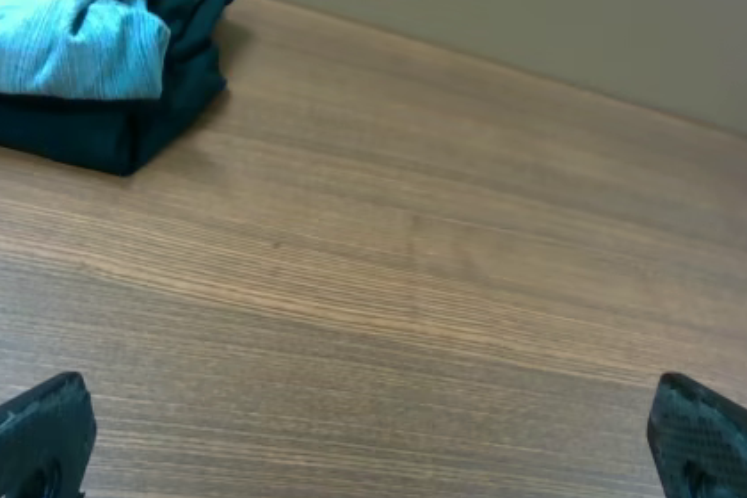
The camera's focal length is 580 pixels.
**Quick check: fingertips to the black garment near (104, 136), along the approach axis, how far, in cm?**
approximately 21.3 centimeters

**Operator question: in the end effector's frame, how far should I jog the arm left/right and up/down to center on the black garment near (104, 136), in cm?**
14.2 centimeters left, then 3.0 centimeters down

